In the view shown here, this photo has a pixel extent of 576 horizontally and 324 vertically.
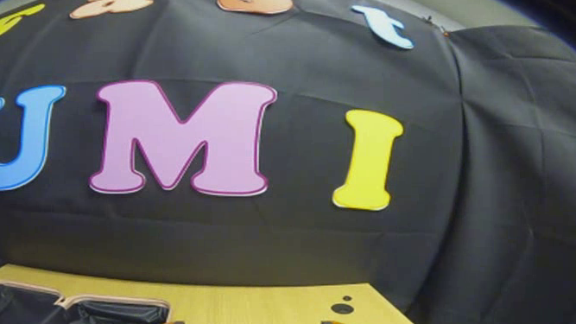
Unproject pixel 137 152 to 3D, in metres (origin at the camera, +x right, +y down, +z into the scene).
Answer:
(-0.293, -0.041, 0.465)

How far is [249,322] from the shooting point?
42.3 centimetres

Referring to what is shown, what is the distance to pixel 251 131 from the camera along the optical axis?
522 millimetres

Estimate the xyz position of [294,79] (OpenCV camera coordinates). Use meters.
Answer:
(0.021, -0.212, 0.541)

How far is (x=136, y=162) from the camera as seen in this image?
1.528 ft

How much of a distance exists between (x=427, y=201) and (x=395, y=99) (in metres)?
0.334

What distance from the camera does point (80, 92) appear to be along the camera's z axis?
1.386ft

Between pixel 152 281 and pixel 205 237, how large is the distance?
198 millimetres

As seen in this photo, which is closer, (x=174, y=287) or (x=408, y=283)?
(x=174, y=287)

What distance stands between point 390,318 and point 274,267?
337 millimetres

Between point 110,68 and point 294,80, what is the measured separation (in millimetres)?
405

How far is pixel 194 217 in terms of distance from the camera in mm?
511

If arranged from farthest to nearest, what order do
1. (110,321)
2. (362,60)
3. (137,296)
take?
(362,60)
(137,296)
(110,321)

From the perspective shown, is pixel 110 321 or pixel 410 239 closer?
pixel 110 321

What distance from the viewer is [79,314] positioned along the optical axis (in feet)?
0.927

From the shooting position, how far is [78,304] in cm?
29.3

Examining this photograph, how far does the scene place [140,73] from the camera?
0.454m

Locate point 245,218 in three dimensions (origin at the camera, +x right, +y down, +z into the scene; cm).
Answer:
(-9.0, 13.5, 54.0)

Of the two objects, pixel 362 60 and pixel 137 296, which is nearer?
pixel 137 296

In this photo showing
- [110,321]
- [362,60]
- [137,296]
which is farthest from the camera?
[362,60]

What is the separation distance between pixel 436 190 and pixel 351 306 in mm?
455

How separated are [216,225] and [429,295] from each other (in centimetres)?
74.4

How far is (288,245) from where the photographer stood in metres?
0.576
